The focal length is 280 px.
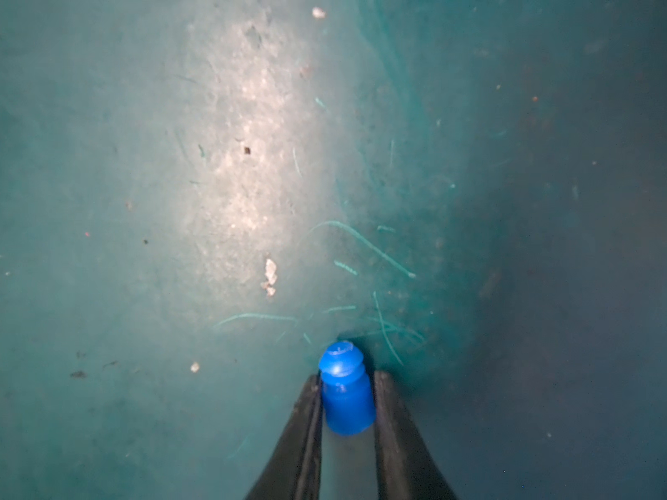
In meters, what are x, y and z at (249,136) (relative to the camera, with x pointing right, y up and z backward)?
(-0.027, 0.034, -0.090)

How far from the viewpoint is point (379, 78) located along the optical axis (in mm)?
83

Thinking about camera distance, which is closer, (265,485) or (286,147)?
(265,485)

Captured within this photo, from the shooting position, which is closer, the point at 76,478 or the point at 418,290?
the point at 418,290

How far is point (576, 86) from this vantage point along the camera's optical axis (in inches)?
3.07

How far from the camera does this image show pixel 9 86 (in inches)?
3.77

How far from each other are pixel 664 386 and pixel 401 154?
0.358 feet

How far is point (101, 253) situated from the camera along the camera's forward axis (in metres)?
0.101

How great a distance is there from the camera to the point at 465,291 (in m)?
0.090

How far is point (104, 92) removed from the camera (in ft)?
0.304

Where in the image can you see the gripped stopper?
(347, 401)

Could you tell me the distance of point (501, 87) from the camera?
8.0cm

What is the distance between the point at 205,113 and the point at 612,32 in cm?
12.4

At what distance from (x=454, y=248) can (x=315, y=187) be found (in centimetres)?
4.8

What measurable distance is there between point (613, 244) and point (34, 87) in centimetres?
19.4

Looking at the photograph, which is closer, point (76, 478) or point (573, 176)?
point (573, 176)

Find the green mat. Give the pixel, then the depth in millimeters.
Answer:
(158, 195), 96 millimeters

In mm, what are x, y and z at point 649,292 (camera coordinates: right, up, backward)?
(98, -12, -85)

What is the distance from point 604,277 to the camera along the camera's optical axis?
85mm
